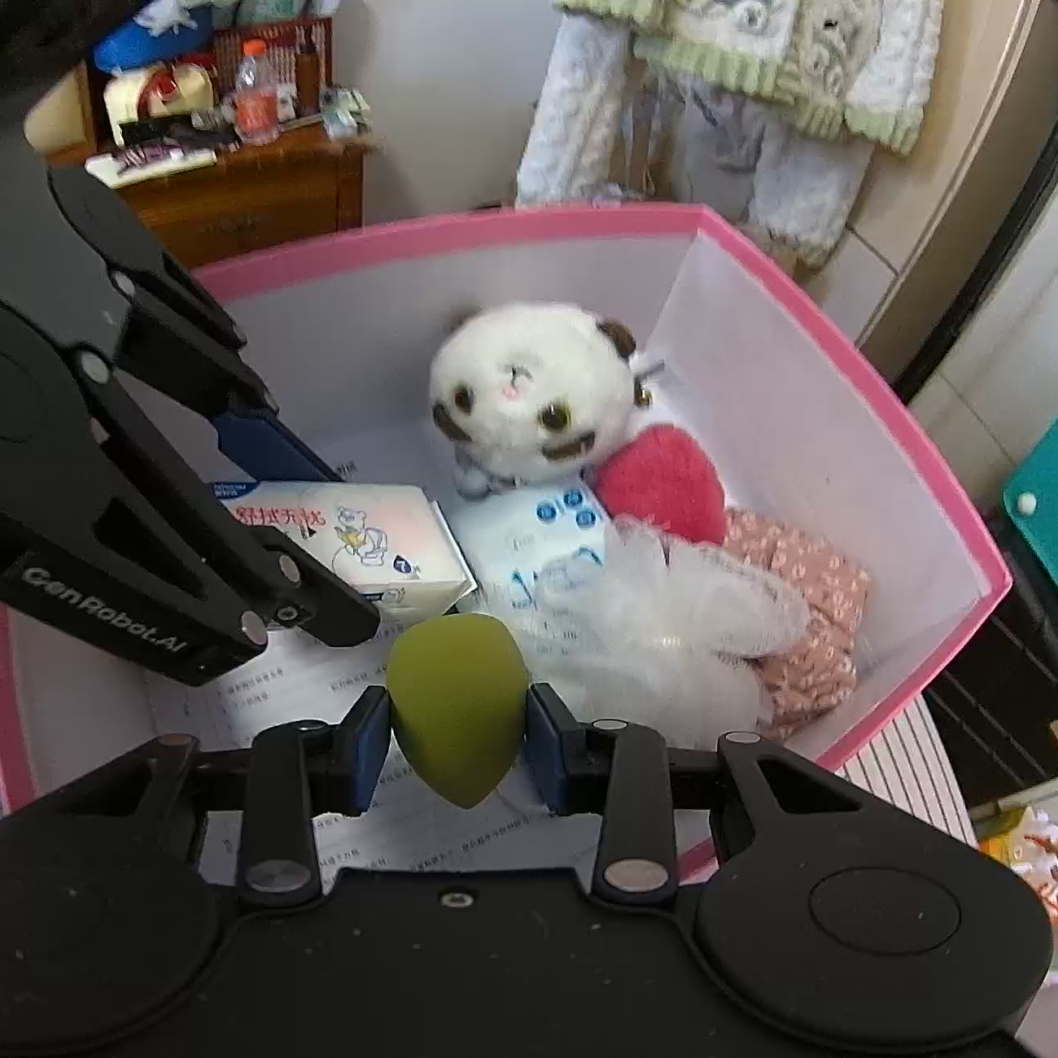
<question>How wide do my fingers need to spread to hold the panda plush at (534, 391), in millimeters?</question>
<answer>Something like 73 mm.</answer>
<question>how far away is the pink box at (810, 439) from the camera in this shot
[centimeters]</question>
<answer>It's about 21.8 cm away.</answer>
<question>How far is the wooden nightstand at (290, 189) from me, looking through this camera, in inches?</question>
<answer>Roughly 31.0 in from the viewpoint.</answer>
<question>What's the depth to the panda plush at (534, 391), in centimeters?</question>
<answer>It's roughly 19.8 cm from the lens.</answer>
